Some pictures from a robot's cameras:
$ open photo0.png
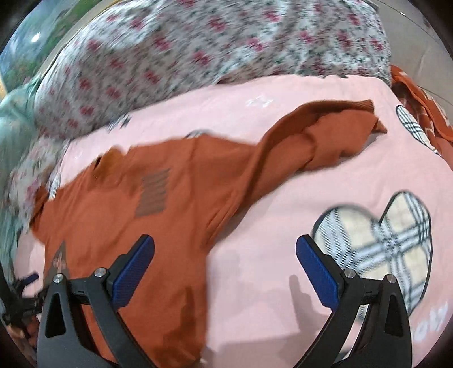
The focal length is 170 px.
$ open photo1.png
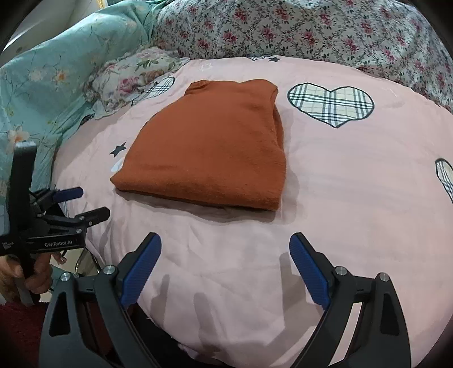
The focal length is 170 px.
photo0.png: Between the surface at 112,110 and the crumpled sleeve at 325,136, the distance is fifty-nine centimetres.
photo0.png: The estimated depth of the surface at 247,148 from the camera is twenty-five centimetres.
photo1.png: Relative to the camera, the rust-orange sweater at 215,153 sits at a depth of twenty centimetres.
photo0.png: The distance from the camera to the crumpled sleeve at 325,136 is twenty-one centimetres.
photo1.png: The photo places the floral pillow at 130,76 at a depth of fifty-three centimetres.
